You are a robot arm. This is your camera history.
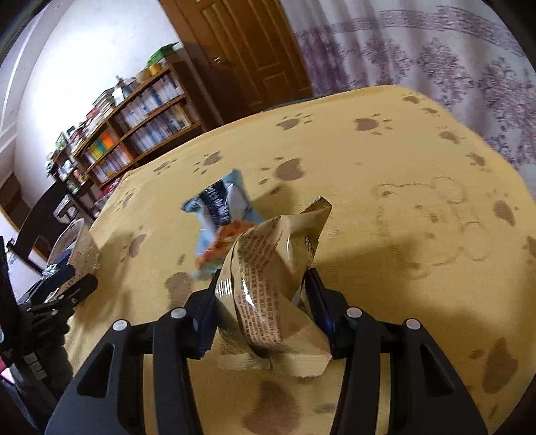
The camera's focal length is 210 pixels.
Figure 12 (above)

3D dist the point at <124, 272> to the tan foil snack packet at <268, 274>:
26.1 cm
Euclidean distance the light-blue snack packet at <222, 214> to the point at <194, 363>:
13.1 cm
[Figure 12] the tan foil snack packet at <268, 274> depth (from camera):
8.3 cm
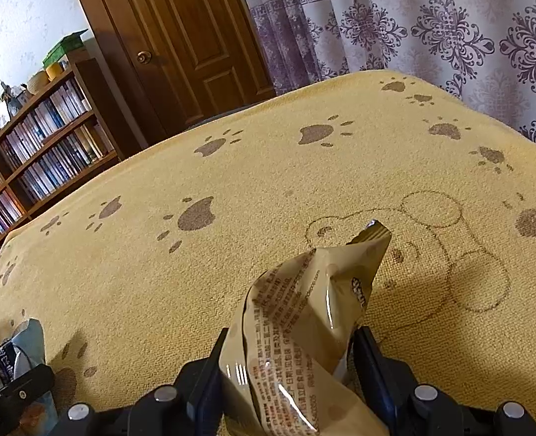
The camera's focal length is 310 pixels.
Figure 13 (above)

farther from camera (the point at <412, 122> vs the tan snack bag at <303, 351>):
the point at <412, 122>
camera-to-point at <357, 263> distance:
9.7 cm
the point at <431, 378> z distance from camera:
9.8 cm
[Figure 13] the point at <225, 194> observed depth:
26.5 cm
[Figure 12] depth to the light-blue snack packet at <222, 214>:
17.9 cm
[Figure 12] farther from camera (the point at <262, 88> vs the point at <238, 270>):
the point at <262, 88>
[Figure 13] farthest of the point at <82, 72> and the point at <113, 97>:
the point at <113, 97>
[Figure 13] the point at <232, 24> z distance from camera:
134.1 cm
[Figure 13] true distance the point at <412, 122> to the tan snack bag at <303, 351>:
25.9 cm
